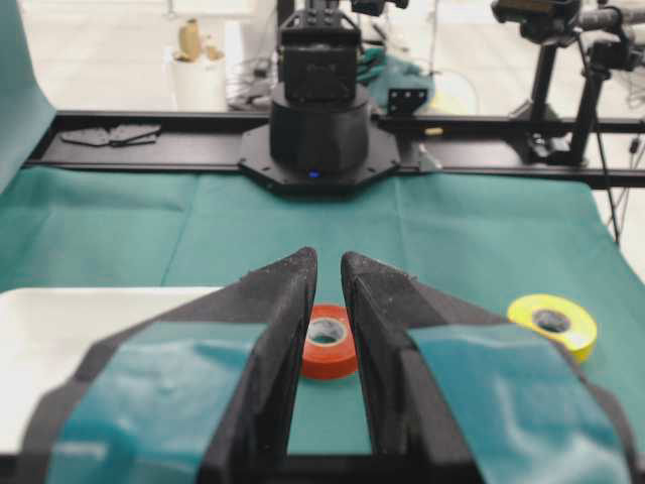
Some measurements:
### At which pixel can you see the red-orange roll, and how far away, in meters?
(328,342), 0.55 metres

